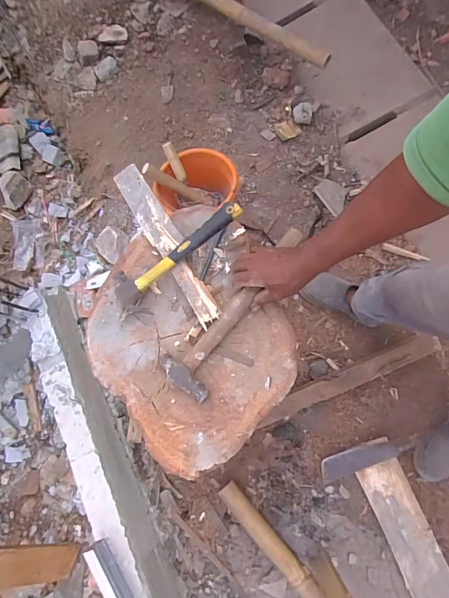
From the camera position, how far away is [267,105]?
1.400 meters

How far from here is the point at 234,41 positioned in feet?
4.669

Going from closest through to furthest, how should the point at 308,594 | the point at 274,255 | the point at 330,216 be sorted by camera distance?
1. the point at 274,255
2. the point at 308,594
3. the point at 330,216

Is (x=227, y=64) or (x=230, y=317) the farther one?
(x=227, y=64)

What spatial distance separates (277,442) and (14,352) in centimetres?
82.9

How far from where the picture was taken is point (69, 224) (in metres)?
1.461

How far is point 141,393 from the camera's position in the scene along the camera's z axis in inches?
23.78

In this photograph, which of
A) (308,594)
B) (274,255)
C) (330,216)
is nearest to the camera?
(274,255)

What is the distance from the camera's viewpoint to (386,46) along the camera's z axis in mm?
1399

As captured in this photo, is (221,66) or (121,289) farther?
(221,66)

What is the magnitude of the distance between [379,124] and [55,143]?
127.0 centimetres

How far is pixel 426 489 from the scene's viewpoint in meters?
1.038

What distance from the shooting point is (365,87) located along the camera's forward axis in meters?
1.389

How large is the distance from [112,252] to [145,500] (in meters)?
0.753

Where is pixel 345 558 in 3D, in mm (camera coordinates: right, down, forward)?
(322, 695, 988)

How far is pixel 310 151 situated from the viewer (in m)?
1.376

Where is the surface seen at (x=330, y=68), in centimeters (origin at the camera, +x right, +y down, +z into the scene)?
(39.8, -86.3, 139.6)

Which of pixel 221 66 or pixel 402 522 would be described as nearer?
pixel 402 522

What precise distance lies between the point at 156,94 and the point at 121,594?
1481mm

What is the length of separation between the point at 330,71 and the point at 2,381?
1.564m

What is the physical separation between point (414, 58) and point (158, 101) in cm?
95.5

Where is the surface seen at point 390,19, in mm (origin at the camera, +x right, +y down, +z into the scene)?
(635, -1068, 1427)

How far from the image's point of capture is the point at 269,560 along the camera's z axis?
1010 millimetres
